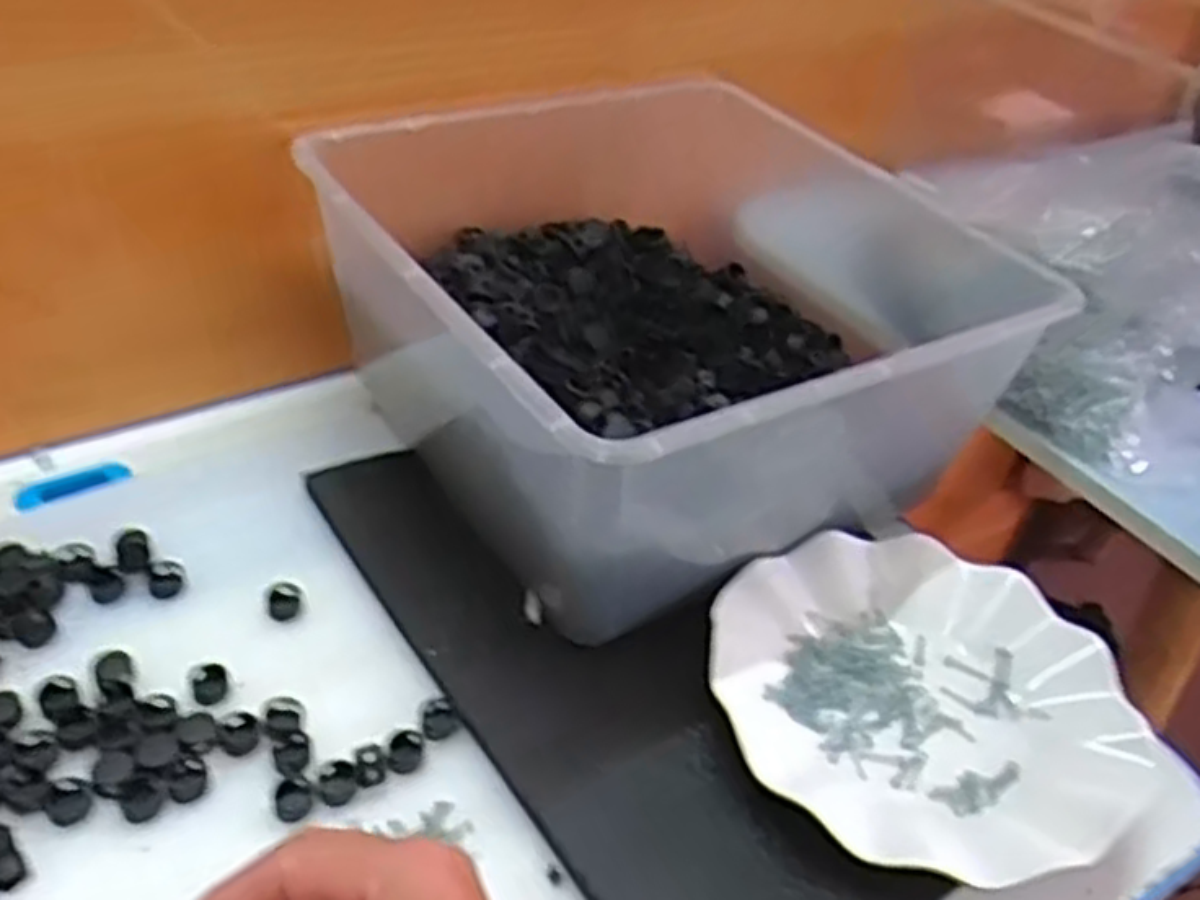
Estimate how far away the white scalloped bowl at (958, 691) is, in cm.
49.8
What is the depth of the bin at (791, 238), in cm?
59.1
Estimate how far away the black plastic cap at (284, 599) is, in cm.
51.4
